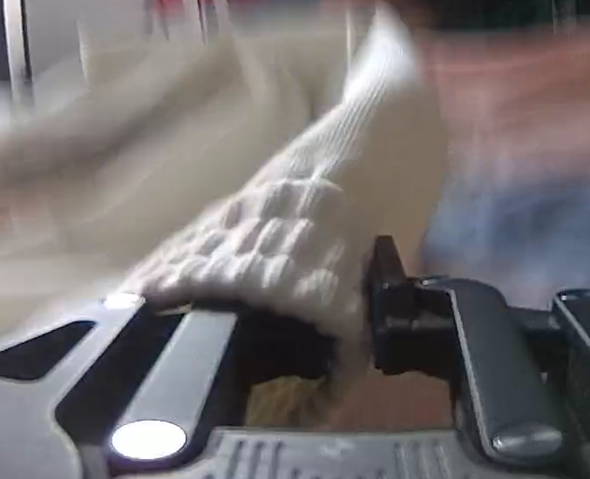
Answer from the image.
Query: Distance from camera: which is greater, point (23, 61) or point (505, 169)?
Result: point (23, 61)
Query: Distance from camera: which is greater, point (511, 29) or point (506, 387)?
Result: point (511, 29)
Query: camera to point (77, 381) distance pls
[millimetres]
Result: 72
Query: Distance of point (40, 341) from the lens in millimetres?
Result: 82
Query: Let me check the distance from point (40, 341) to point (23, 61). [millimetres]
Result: 1406
